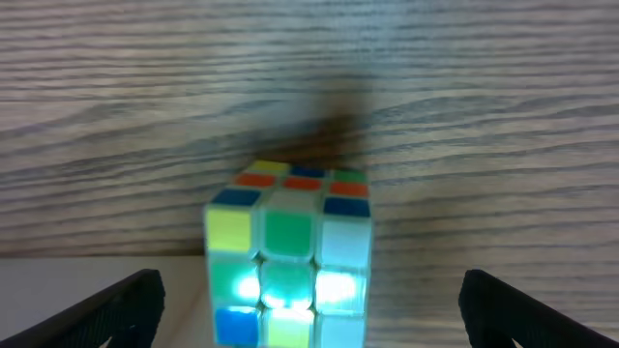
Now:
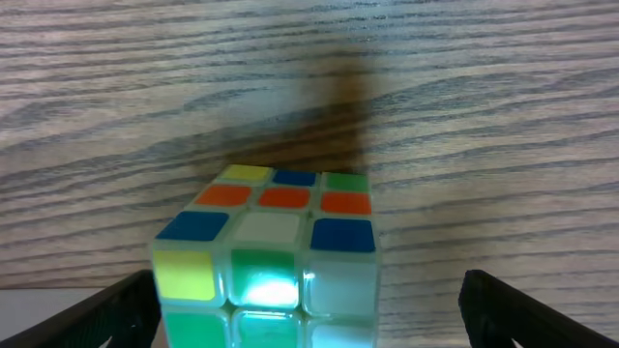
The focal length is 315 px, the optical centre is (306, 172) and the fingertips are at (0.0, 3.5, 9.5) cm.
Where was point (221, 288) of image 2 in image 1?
[256, 241]
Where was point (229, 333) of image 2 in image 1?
[259, 277]
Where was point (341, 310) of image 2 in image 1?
[344, 261]
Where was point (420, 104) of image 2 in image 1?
[410, 118]
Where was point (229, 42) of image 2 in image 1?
[262, 62]
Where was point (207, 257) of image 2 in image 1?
[247, 218]
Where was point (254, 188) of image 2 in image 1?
[278, 177]
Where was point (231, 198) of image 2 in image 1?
[261, 182]
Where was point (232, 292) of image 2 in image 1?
[263, 245]
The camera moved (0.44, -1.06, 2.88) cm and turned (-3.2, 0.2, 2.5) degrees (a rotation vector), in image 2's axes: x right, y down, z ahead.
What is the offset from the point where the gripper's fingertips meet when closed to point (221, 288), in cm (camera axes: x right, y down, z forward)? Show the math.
Match in image 1: (256, 241)
Lens distortion: small
Without the rotation = (256, 241) rotated by (3.2, -0.2, -2.5) degrees = (258, 225)
Disparity in y = 225 − 288 = -63 px
Pixels from centre = 225 − 172 = 53 px
Depth = (focal length × move down − pixels from centre × move ahead) / disparity = (315 × (-1.06) − 53 × 2.88) / (-63) = (-333.9 − 152.64) / (-63) = -486.54 / (-63) = 7.7 cm
Right of the camera = (x − centre x) × depth / focal length = (221 − 306) × 7.7 / 315 = -2.1 cm
Down from the camera = (y − centre y) × depth / focal length = (288 − 172) × 7.7 / 315 = 2.8 cm
From the fingertips = (right, down, depth) − fingertips = (-2.1, 2.8, 7.7) − (0.0, 3.5, 9.5) = (-2.1, -0.7, -1.8) cm
Would closing now pinch that exact spot? maybe
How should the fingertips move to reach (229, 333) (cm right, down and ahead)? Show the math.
Match in image 1: (259, 277)
Lens distortion: small
Without the rotation = (259, 277) rotated by (3.2, -0.2, -2.5) degrees = (263, 260)
Disparity in y = 260 − 333 = -73 px
Pixels from centre = 260 − 172 = 88 px
Depth = (focal length × move down − pixels from centre × move ahead) / disparity = (315 × (-1.06) − 88 × 2.88) / (-73) = (-333.9 − 253.44) / (-73) = -587.34 / (-73) = 8.0 cm
Right of the camera = (x − centre x) × depth / focal length = (229 − 306) × 8.0 / 315 = -2.0 cm
Down from the camera = (y − centre y) × depth / focal length = (333 − 172) × 8.0 / 315 = 4.1 cm
From the fingertips = (right, down, depth) − fingertips = (-2.0, 4.1, 8.0) − (0.0, 3.5, 9.5) = (-2.0, 0.6, -1.5) cm
Would closing now pinch that exact spot? yes
